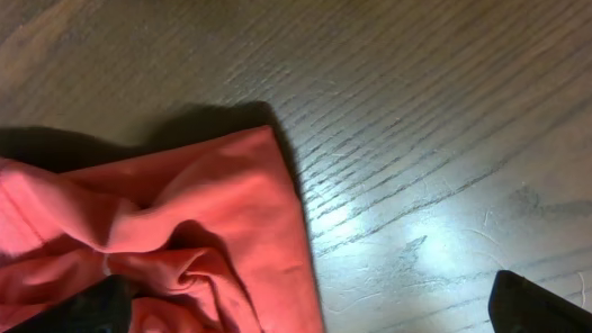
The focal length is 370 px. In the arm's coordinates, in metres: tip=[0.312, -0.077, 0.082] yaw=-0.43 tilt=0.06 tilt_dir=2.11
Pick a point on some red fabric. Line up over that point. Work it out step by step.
Red fabric: pixel (187, 210)
Going straight down, the gripper lands at: (317, 166)
Error right in the picture ~ -0.063 m
Error up in the picture ~ -0.020 m
Picture right, in the arm's axes = (cos(yaw), sin(yaw)) = (cos(-0.43), sin(-0.43)) = (0.909, -0.417)
Picture up, in the arm's axes = (-sin(yaw), cos(yaw)) = (0.417, 0.909)
Move = error right * picture right + error up * picture up = -0.063 * (0.909, -0.417) + (-0.020) * (0.417, 0.909) = (-0.066, 0.008) m
New position = tip + move = (0.312, -0.077) + (-0.066, 0.008) = (0.246, -0.069) m
Length of the move = sqrt((-0.066)**2 + 0.008**2) = 0.066 m
Lined up before the move (within 0.02 m)? 0.066 >= 0.02, so no
